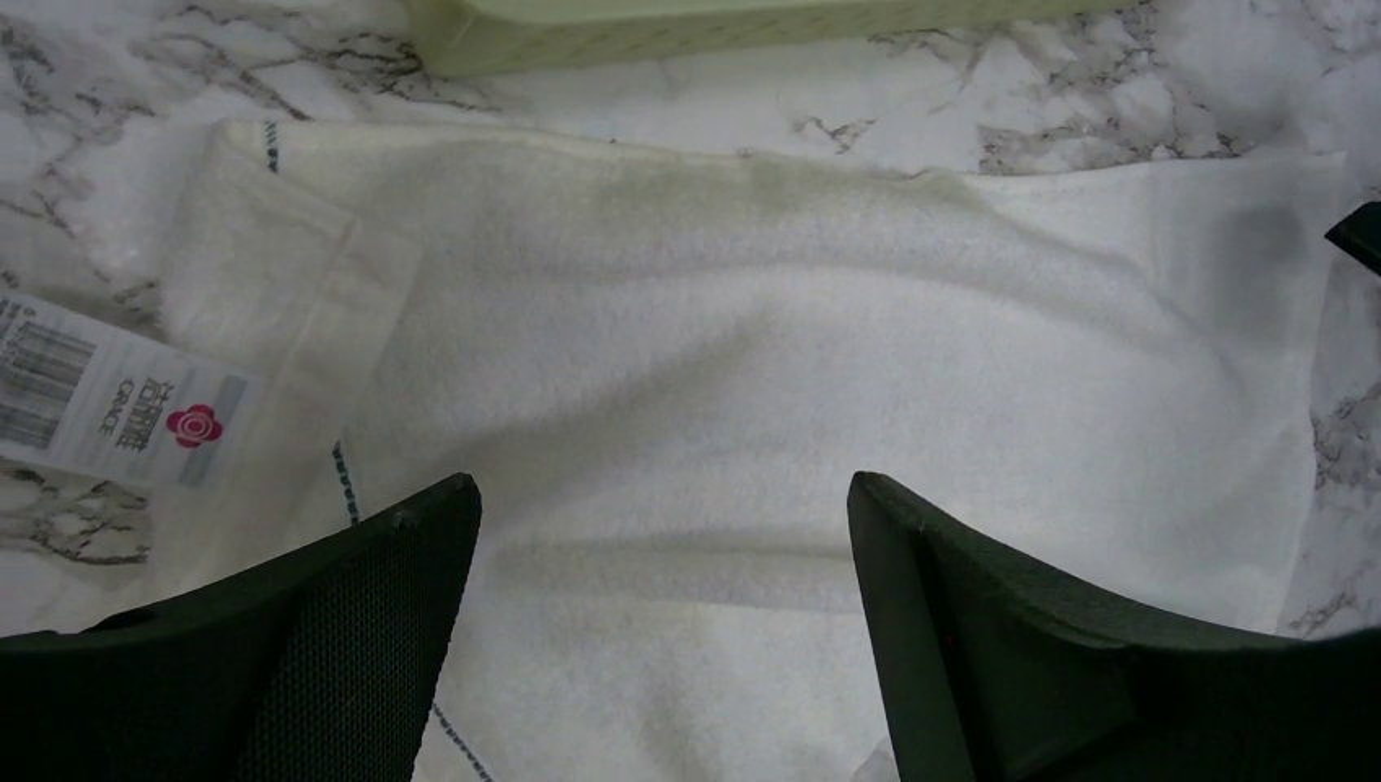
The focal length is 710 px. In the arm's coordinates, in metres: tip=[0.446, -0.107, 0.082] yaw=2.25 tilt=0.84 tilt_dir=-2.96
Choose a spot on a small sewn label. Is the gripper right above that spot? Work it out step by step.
Small sewn label: at (127, 411)
Spot straight below the gripper: (562, 430)
Offset right in the picture ≈ -0.100 m
Offset up in the picture ≈ 0.014 m
Picture right, in the arm's axes = (cos(yaw), sin(yaw)) = (cos(2.25), sin(2.25)) = (-0.628, 0.778)
Picture up, in the arm's axes = (-sin(yaw), cos(yaw)) = (-0.778, -0.628)
Move = offset right * picture right + offset up * picture up = -0.100 * (-0.628, 0.778) + 0.014 * (-0.778, -0.628) = (0.052, -0.087) m
New position = tip + move = (0.446, -0.107) + (0.052, -0.087) = (0.498, -0.194) m
Distance to move = sqrt(0.052^2 + (-0.087)^2) = 0.101 m
Lined up (within 0.02 m)? 0.101 >= 0.02, so no
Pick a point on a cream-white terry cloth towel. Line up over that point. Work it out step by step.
Cream-white terry cloth towel: at (658, 334)
Spot straight below the gripper: (562, 430)
Offset right in the picture ≈ 0.031 m
Offset up in the picture ≈ 0.027 m
Picture right, in the arm's axes = (cos(yaw), sin(yaw)) = (cos(2.25), sin(2.25)) = (-0.628, 0.778)
Picture up, in the arm's axes = (-sin(yaw), cos(yaw)) = (-0.778, -0.628)
Move = offset right * picture right + offset up * picture up = 0.031 * (-0.628, 0.778) + 0.027 * (-0.778, -0.628) = (-0.040, 0.007) m
New position = tip + move = (0.446, -0.107) + (-0.040, 0.007) = (0.406, -0.100) m
Distance to move = sqrt((-0.040)^2 + 0.007^2) = 0.041 m
Lined up already (within 0.02 m)? 0.041 >= 0.02, so no
